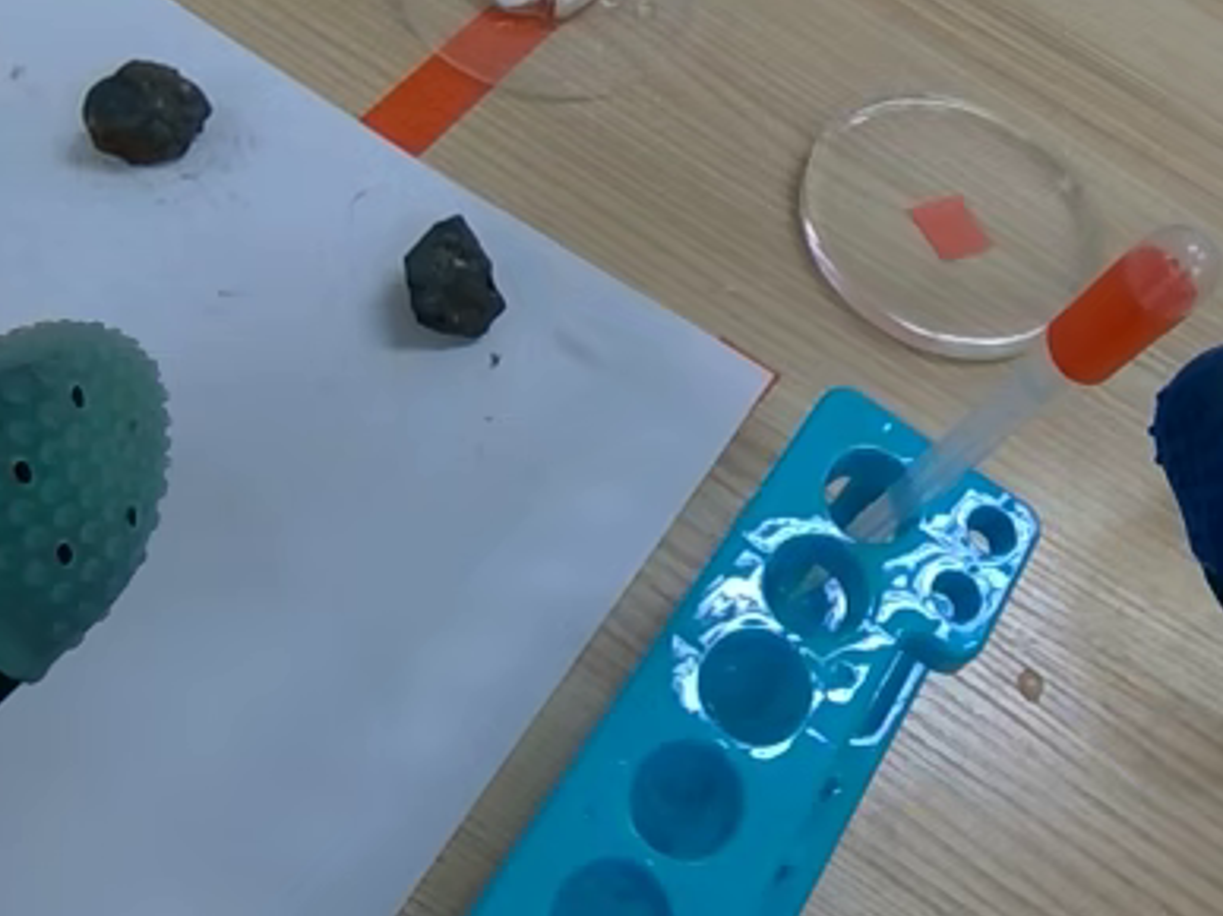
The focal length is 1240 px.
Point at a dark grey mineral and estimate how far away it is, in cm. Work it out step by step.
Position in the image: (450, 273)
Opposite edges: (425, 234), (476, 335)
Size in pixels = sqrt((476 - 425)**2 + (335 - 234)**2) = 113 px
Real size ~ 2.8 cm
Depth = focal length * real size / size in pixels = 1240 * 2.8 / 113 = 30.7 cm
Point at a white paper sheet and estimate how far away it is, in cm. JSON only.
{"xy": [162, 857], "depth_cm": 23.8}
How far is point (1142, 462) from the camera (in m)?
0.342
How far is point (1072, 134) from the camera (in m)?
0.399
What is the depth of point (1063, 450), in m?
0.338
